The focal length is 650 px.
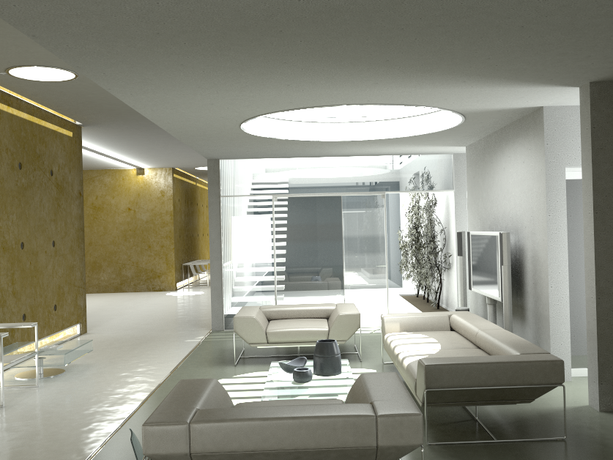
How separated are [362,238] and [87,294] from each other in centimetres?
988

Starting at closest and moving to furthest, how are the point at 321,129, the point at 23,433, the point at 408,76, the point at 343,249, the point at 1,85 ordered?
1. the point at 408,76
2. the point at 23,433
3. the point at 1,85
4. the point at 321,129
5. the point at 343,249

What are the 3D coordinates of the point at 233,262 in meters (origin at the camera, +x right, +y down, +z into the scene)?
(-1.15, 0.51, 10.28)

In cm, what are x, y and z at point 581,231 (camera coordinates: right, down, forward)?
(277, 1, 646)

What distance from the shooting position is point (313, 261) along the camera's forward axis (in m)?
10.2

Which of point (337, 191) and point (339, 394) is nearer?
point (339, 394)

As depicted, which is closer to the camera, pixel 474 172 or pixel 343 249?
pixel 474 172

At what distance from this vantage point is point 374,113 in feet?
26.3

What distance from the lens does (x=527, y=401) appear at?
4773 mm

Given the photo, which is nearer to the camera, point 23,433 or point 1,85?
point 23,433

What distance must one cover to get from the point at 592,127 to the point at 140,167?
13.8 m

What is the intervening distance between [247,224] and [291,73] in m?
5.69

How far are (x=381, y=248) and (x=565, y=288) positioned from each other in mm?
4178

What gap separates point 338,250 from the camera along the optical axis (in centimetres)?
1023

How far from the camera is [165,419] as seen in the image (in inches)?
136

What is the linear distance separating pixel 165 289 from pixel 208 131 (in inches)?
422

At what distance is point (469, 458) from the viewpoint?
14.2ft

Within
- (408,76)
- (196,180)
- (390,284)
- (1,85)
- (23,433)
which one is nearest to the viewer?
(408,76)

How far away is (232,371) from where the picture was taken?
7.29 metres

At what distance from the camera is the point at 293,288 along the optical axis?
1024cm

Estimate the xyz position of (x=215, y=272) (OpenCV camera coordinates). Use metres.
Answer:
(-1.43, 0.66, 10.29)

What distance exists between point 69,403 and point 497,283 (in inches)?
181

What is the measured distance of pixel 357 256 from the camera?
33.6 feet
